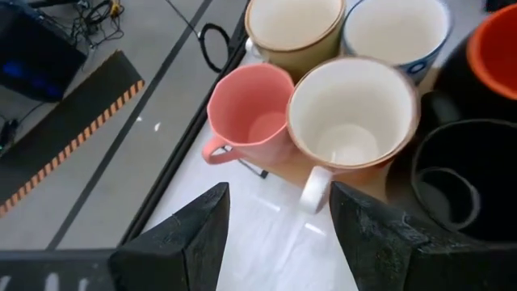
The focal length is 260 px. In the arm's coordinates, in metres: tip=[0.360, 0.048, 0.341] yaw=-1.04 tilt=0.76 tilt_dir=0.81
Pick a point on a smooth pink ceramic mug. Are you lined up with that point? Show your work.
Smooth pink ceramic mug: at (254, 91)
Going straight down, the gripper lands at: (321, 235)
Offset right in the picture ≈ -0.050 m
Offset up in the picture ≈ 0.136 m
Picture right, in the arm's axes = (cos(yaw), sin(yaw)) = (cos(-1.04), sin(-1.04)) = (0.506, -0.862)
Picture up, in the arm's axes = (-sin(yaw), cos(yaw)) = (0.862, 0.506)
Move = offset right × picture right + offset up × picture up = -0.050 × (0.506, -0.862) + 0.136 × (0.862, 0.506) = (0.092, 0.112) m
Goal = tip + move = (0.360, 0.048) + (0.092, 0.112) = (0.452, 0.160) m
Distance to move = √(0.092² + 0.112²) = 0.145 m
Lined up (within 0.02 m)? 0.145 ≥ 0.02, so no
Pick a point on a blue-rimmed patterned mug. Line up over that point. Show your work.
Blue-rimmed patterned mug: at (396, 29)
Going straight down, the gripper lands at: (321, 235)
Offset right in the picture ≈ 0.086 m
Offset up in the picture ≈ 0.152 m
Picture right, in the arm's axes = (cos(yaw), sin(yaw)) = (cos(-1.04), sin(-1.04)) = (0.506, -0.862)
Picture up, in the arm's axes = (-sin(yaw), cos(yaw)) = (0.862, 0.506)
Move = offset right × picture right + offset up × picture up = 0.086 × (0.506, -0.862) + 0.152 × (0.862, 0.506) = (0.175, 0.003) m
Goal = tip + move = (0.360, 0.048) + (0.175, 0.003) = (0.535, 0.051) m
Distance to move = √(0.175² + 0.003²) = 0.175 m
Already lined up (within 0.02 m)? 0.175 ≥ 0.02, so no
